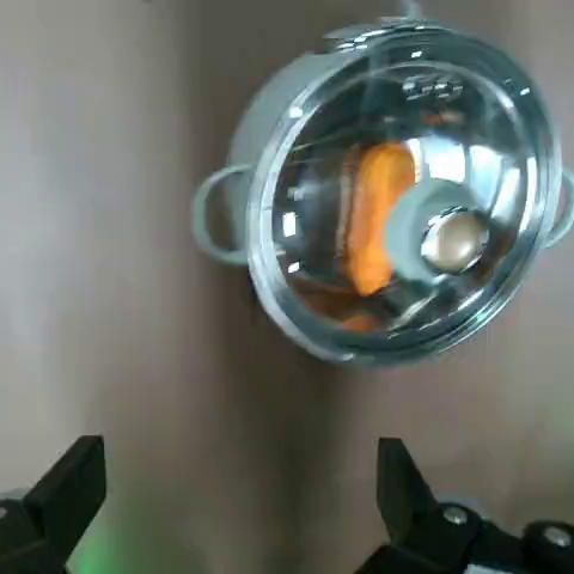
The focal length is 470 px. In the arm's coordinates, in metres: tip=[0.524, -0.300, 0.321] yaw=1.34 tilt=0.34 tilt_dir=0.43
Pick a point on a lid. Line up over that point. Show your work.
Lid: pixel (355, 196)
Going straight down, the gripper lands at: (193, 220)
Error right in the picture ≈ 0.138 m
Error up in the picture ≈ 0.028 m
Picture right, in the arm's axes = (cos(yaw), sin(yaw)) = (cos(1.34), sin(1.34)) = (0.229, 0.973)
Picture up, in the arm's axes = (-sin(yaw), cos(yaw)) = (-0.973, 0.229)
Move = error right · picture right + error up · picture up = 0.138 · (0.229, 0.973) + 0.028 · (-0.973, 0.229) = (0.004, 0.141) m
Target = tip + move = (0.524, -0.300) + (0.004, 0.141) = (0.528, -0.159) m
Length of the move = √(0.004² + 0.141²) = 0.141 m
Lined up before the move (within 0.02 m)? 0.141 ≥ 0.02, so no
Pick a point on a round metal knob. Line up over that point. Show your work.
Round metal knob: pixel (453, 244)
Going straight down, the gripper lands at: (193, 220)
Error right in the picture ≈ 0.155 m
Error up in the picture ≈ 0.021 m (as if seen from straight overhead; perspective puts the point's pixel below the landing spot)
Picture right, in the arm's axes = (cos(yaw), sin(yaw)) = (cos(1.34), sin(1.34)) = (0.229, 0.973)
Picture up, in the arm's axes = (-sin(yaw), cos(yaw)) = (-0.973, 0.229)
Move = error right · picture right + error up · picture up = 0.155 · (0.229, 0.973) + 0.021 · (-0.973, 0.229) = (0.015, 0.156) m
Target = tip + move = (0.524, -0.300) + (0.015, 0.156) = (0.539, -0.144) m
Length of the move = √(0.015² + 0.156²) = 0.157 m
Lined up before the move (within 0.02 m)? 0.157 ≥ 0.02, so no
